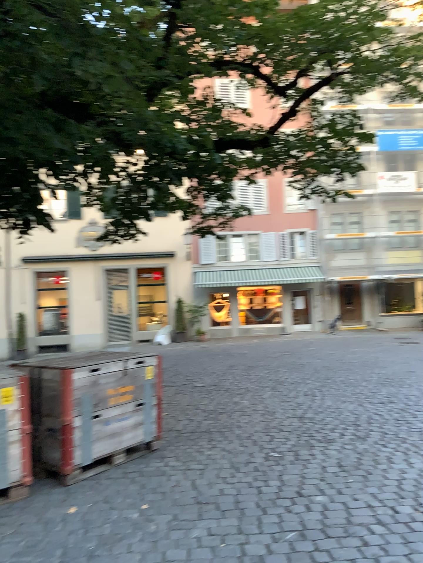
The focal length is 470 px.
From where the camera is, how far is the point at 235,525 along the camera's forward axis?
119 inches

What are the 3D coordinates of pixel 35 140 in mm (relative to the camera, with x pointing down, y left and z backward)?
(-1228, 1596, -4285)

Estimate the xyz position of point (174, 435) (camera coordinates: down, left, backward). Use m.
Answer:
(1.68, 0.38, -4.94)

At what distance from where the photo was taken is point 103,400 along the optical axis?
4152mm

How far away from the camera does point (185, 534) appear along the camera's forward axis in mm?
2922

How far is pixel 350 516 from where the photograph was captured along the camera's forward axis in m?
3.10

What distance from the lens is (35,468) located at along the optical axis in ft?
13.2

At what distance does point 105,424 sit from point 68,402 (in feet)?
1.44

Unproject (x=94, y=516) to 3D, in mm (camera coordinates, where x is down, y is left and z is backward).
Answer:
(1641, 786, -3193)

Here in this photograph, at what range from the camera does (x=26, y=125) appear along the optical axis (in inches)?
157

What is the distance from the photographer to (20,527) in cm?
307

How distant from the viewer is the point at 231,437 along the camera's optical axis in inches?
190

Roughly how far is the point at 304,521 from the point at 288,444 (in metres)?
1.53

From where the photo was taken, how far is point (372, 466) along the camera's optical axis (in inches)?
156
